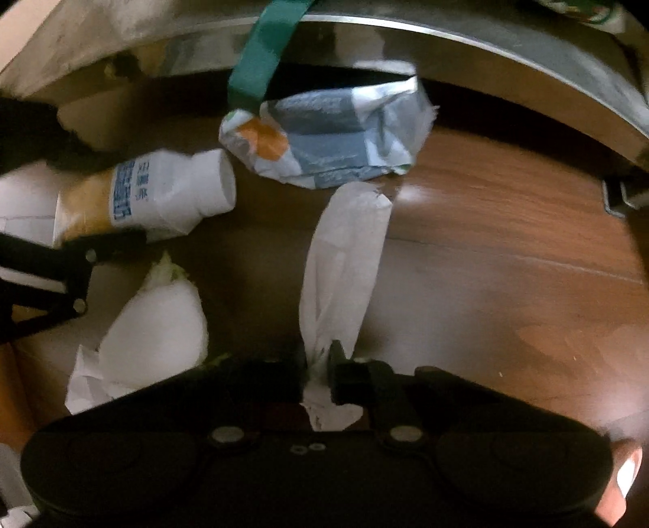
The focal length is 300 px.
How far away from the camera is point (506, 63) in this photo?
0.085 meters

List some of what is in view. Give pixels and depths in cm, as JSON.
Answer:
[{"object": "long white tissue", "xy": [345, 260], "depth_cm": 14.4}, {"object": "wooden floor", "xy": [507, 228], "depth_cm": 18.6}, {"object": "bottle", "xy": [162, 195], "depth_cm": 14.8}]

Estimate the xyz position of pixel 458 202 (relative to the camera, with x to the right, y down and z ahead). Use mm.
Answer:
(96, -51, 188)

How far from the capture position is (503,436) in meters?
0.050

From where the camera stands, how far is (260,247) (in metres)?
0.192

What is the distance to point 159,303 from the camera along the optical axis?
172mm

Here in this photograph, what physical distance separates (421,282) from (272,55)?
0.154 meters

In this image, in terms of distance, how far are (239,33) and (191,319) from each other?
154 millimetres

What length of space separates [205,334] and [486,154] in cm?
23.2

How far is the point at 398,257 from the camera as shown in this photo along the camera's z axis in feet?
0.617

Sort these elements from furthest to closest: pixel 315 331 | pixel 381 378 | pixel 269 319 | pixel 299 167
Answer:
1. pixel 269 319
2. pixel 299 167
3. pixel 315 331
4. pixel 381 378

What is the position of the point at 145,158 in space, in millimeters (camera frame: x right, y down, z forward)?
(-105, -72, 150)

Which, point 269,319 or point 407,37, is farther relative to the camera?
point 269,319

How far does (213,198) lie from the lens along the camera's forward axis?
158 millimetres

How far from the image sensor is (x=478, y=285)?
18.4 cm

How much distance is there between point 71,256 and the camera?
0.114m

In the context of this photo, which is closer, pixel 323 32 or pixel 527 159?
pixel 323 32

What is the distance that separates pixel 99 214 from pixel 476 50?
8.40 inches
